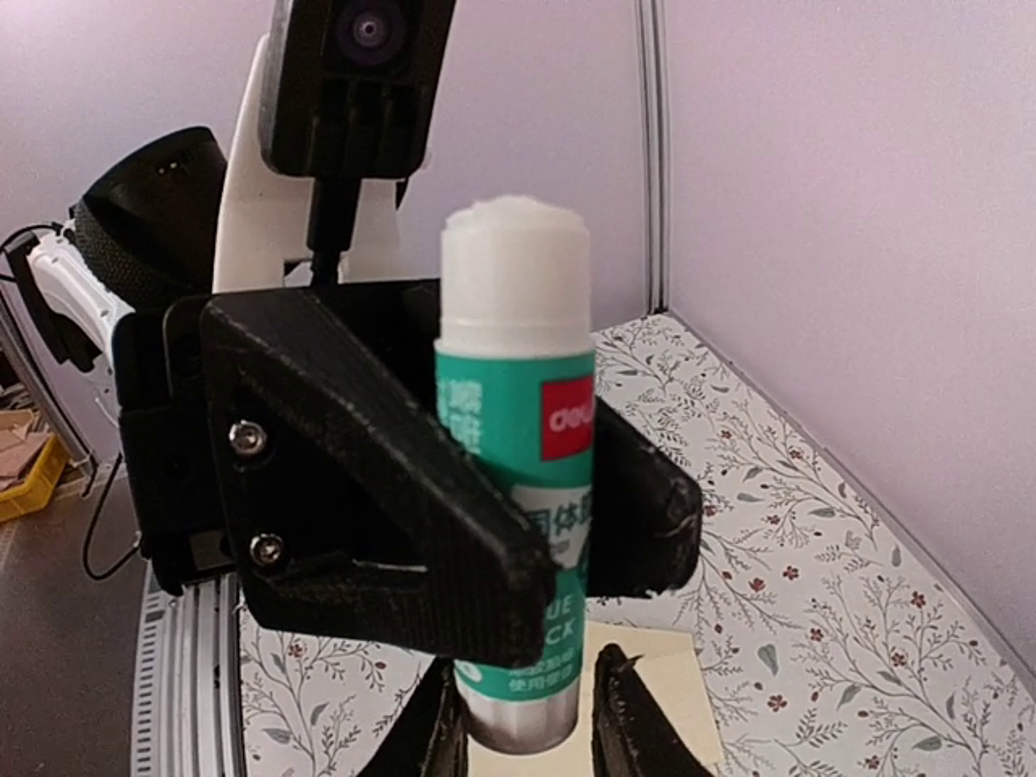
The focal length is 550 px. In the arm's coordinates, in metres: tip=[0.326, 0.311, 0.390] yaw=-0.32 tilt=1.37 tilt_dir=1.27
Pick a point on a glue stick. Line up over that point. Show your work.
Glue stick: at (515, 347)
Spot straight below the gripper: (527, 667)
Gap right in the picture ≈ 0.006 m (as if seen from straight overhead; perspective puts the point's pixel left of the landing spot)
Gap up in the picture ≈ 0.004 m
Picture right, in the arm's axes = (cos(yaw), sin(yaw)) = (cos(-0.32), sin(-0.32)) = (0.949, -0.315)
Picture up, in the arm's axes = (-sin(yaw), cos(yaw)) = (0.315, 0.949)
Move = gap right × picture right + gap up × picture up = 0.006 × (0.949, -0.315) + 0.004 × (0.315, 0.949) = (0.007, 0.002) m
Goal = tip + move = (0.326, 0.311) + (0.007, 0.002) = (0.333, 0.313) m
Distance to move = √(0.007² + 0.002²) = 0.007 m
Lined up before moving (within 0.02 m)? 0.007 < 0.02, so yes
